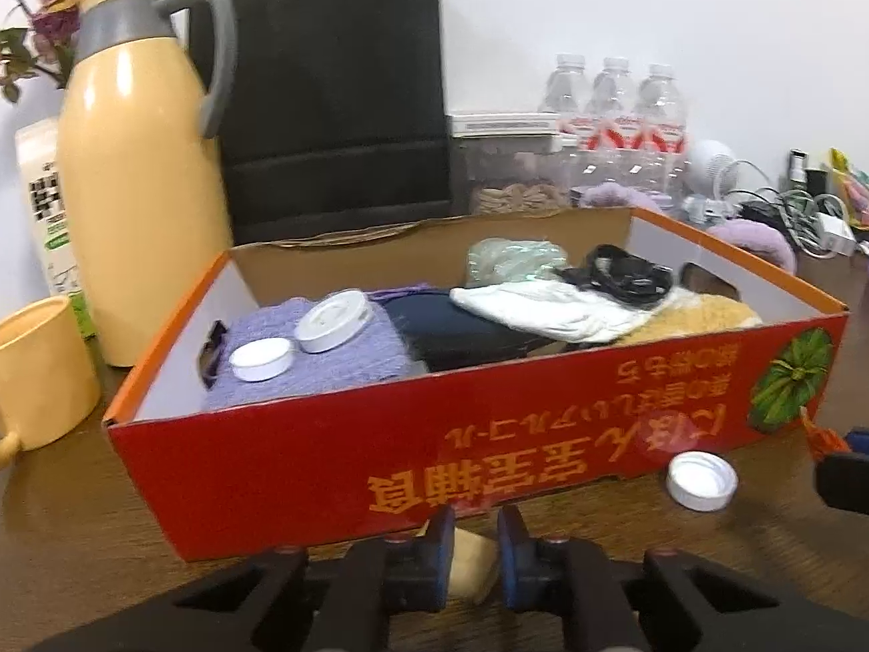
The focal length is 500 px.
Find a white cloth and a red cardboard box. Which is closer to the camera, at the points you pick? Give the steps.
White cloth: pixel (540, 311), depth ≈ 22.1 cm
Red cardboard box: pixel (480, 462), depth ≈ 17.6 cm
Comparison: 17.6 < 22.1
Closer: red cardboard box
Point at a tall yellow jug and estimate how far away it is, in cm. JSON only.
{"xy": [141, 181], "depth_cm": 26.3}
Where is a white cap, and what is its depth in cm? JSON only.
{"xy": [701, 480], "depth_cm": 19.2}
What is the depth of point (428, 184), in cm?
44.7
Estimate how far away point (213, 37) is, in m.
0.33
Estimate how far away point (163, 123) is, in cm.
25.7
